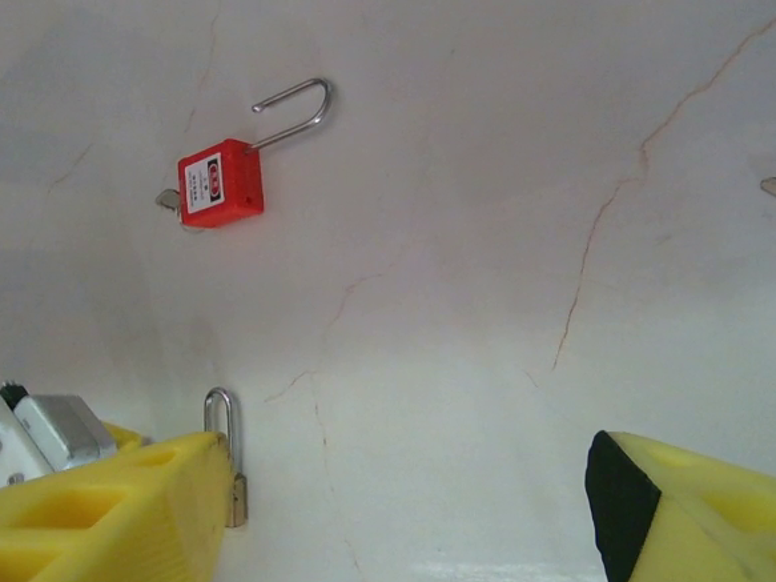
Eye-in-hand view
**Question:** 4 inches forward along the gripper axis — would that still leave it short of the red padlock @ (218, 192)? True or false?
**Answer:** True

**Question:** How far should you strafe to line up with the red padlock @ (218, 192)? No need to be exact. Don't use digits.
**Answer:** Four inches to the left

